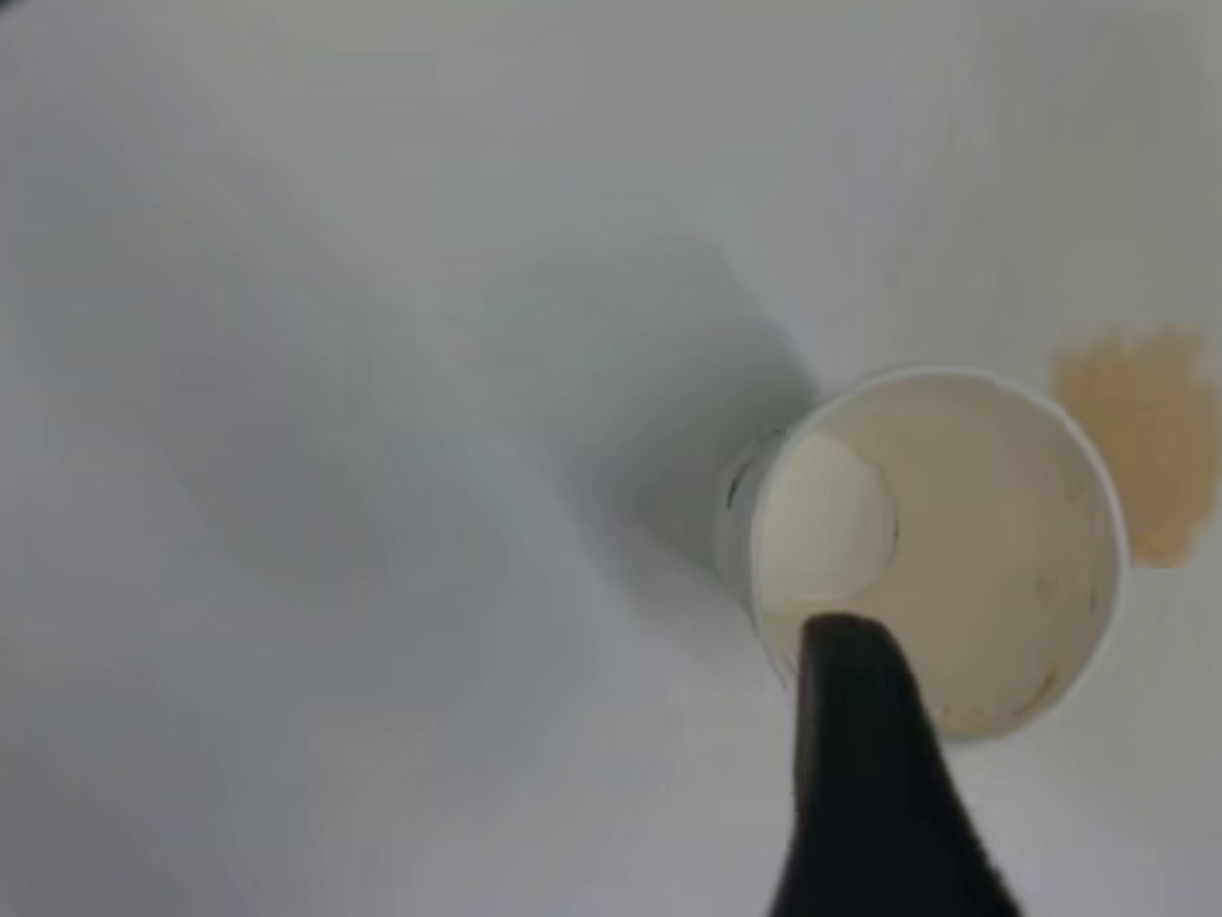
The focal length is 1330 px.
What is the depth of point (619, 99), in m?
0.413
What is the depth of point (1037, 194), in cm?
43.2
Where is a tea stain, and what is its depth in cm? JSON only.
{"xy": [1149, 441], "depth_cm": 43.7}
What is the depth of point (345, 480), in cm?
40.0
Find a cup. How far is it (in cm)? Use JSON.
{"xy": [937, 545], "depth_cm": 37.6}
